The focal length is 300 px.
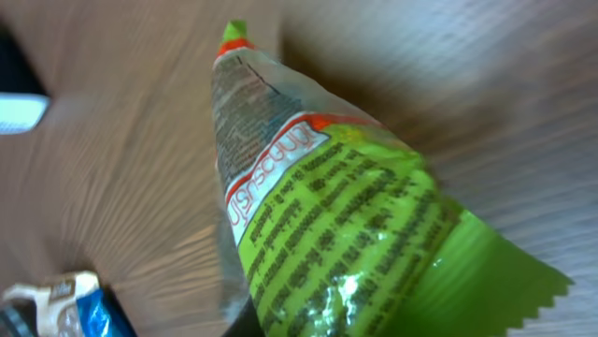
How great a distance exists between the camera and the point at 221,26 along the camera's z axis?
19.0 cm

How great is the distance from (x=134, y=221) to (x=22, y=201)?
0.327 m

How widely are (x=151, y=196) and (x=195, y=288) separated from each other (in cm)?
10.4

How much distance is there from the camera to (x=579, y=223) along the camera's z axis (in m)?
0.131

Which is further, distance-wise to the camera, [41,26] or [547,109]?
[41,26]

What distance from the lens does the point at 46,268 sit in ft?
1.811

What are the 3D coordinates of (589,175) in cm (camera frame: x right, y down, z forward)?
(12.1, 0.3, 12.4)

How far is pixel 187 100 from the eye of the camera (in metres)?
0.227

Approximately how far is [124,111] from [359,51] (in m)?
0.221

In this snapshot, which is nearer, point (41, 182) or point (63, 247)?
point (41, 182)

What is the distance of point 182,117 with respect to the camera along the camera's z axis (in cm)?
23.5

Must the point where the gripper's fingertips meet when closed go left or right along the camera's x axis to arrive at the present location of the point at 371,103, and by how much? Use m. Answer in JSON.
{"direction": "right", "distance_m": 0.040}

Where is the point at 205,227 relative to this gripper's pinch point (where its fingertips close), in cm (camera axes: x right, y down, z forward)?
(-8.0, 1.8, 17.2)

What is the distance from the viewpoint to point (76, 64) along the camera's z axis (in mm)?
288

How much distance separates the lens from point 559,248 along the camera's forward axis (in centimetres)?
13.7

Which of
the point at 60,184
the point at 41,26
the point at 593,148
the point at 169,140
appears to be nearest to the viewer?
the point at 593,148

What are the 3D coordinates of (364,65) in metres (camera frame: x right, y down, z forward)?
(0.035, -0.052, 0.155)

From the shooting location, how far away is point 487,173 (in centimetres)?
14.2

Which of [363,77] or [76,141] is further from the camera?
[76,141]

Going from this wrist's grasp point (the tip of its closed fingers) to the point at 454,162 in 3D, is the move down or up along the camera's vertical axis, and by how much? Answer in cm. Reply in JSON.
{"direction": "up", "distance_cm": 3.7}

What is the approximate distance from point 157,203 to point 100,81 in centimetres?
12.3

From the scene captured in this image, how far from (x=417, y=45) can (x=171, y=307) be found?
0.363 metres

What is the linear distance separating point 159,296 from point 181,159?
0.660 feet

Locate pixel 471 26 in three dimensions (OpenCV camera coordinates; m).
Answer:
(0.074, -0.060, 0.127)

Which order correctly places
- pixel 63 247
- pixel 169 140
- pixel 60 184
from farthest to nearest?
1. pixel 63 247
2. pixel 60 184
3. pixel 169 140

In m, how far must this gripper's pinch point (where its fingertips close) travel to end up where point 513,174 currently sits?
0.112

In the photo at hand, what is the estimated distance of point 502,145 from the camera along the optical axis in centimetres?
13.5
